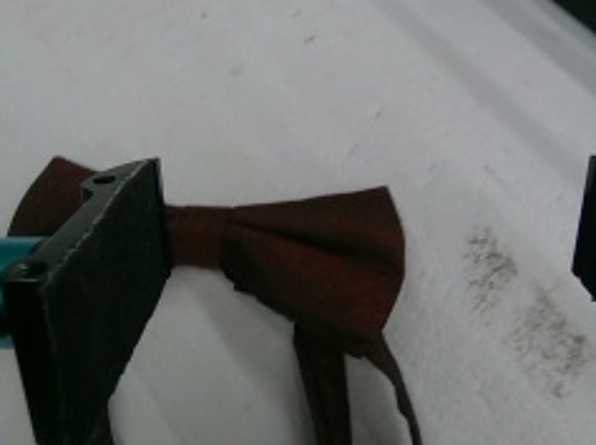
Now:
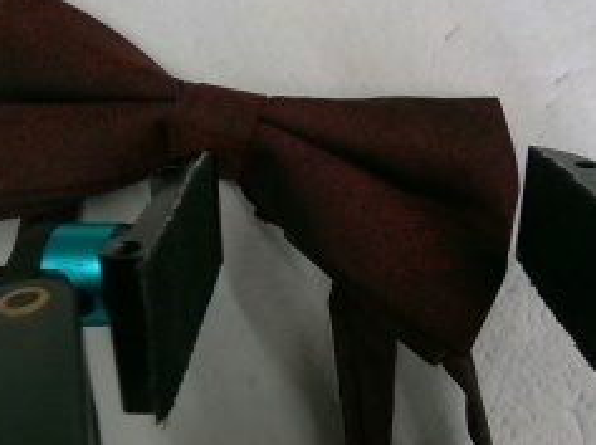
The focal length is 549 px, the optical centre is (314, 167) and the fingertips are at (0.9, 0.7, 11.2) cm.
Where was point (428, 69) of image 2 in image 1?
[340, 175]
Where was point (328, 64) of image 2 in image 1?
[271, 183]
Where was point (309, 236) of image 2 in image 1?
[269, 290]
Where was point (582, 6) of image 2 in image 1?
[437, 119]
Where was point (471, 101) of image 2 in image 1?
[369, 191]
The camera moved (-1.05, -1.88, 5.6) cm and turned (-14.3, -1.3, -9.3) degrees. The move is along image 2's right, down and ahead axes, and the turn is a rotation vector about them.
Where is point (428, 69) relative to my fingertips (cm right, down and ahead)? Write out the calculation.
Same point in image 1: (340, 175)
Lens distortion: small
Corrected for the turn = (340, 175) rotated by (14.3, 1.3, 9.3) degrees = (363, 41)
Shift in x = 363 - 428 = -65 px
Pixels from centre = 363 - 314 = 49 px
Depth = (focal length · move right - pixels from centre · move ahead) / shift = (549 · (-1.05) - 49 · 5.6) / (-65) = (-576.45 - 274.4) / (-65) = -850.85 / (-65) = 13.1 cm
Right of the camera = (x - centre x) · depth / focal length = (428 - 314) · 13.1 / 549 = 2.7 cm
Down from the camera = (y - centre y) · depth / focal length = (69 - 167) · 13.1 / 549 = -2.3 cm
Offset = (right, down, depth) - fingertips = (2.7, -2.3, 13.1) - (0.9, 0.7, 11.2) = (1.8, -3.0, 1.9) cm
If I closed now, would that point be between the fingertips? no
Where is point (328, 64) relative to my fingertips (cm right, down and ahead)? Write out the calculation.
Same point in image 1: (271, 183)
Lens distortion: small
Corrected for the turn = (271, 183) rotated by (14.3, 1.3, 9.3) degrees = (292, 38)
Shift in x = 292 - 328 = -36 px
Pixels from centre = 292 - 314 = -22 px
Depth = (focal length · move right - pixels from centre · move ahead) / shift = (549 · (-1.05) - (-22) · 5.6) / (-36) = (-576.45 - (-123.2)) / (-36) = -453.25 / (-36) = 12.6 cm
Right of the camera = (x - centre x) · depth / focal length = (328 - 314) · 12.6 / 549 = 0.3 cm
Down from the camera = (y - centre y) · depth / focal length = (64 - 167) · 12.6 / 549 = -2.4 cm
Offset = (right, down, depth) - fingertips = (0.3, -2.4, 12.6) - (0.9, 0.7, 11.2) = (-0.6, -3.1, 1.4) cm
If I closed now, would that point be between the fingertips? no
